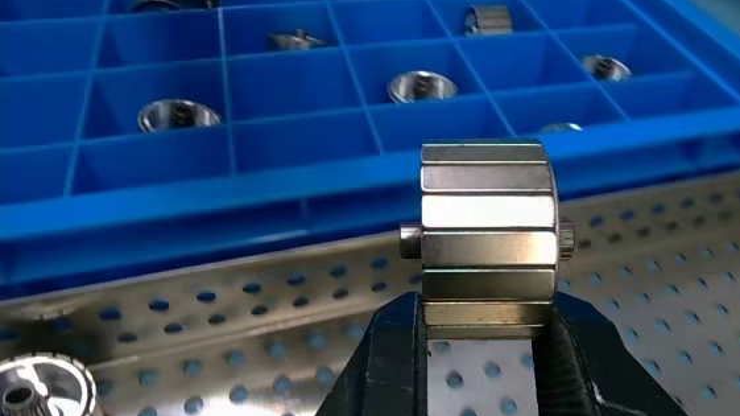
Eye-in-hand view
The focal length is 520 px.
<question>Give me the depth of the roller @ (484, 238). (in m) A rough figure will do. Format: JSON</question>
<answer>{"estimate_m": 0.09}</answer>
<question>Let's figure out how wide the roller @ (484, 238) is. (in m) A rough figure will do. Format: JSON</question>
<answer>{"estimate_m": 0.03}</answer>
